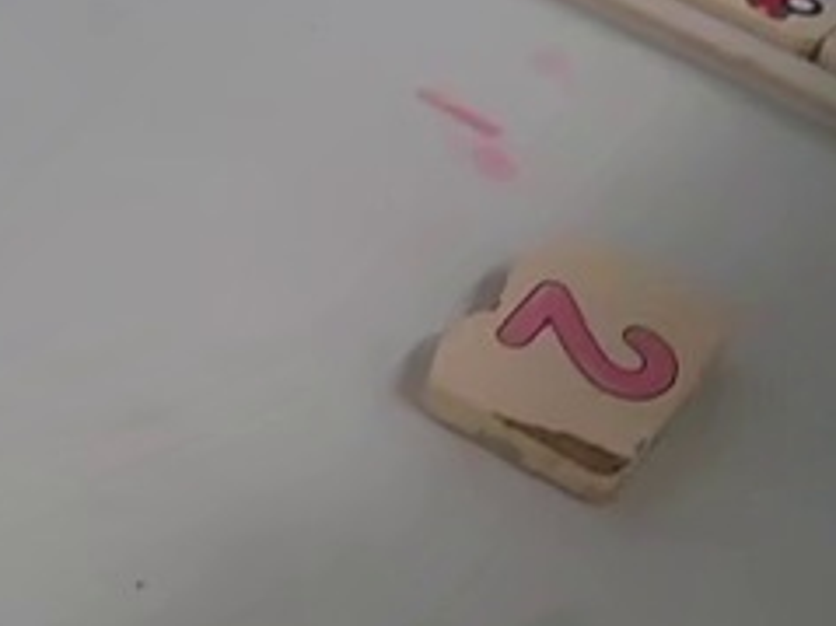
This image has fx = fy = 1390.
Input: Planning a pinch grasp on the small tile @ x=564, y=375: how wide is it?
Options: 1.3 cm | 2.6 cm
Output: 2.6 cm
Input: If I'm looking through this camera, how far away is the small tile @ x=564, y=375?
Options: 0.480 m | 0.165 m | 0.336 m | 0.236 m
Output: 0.165 m
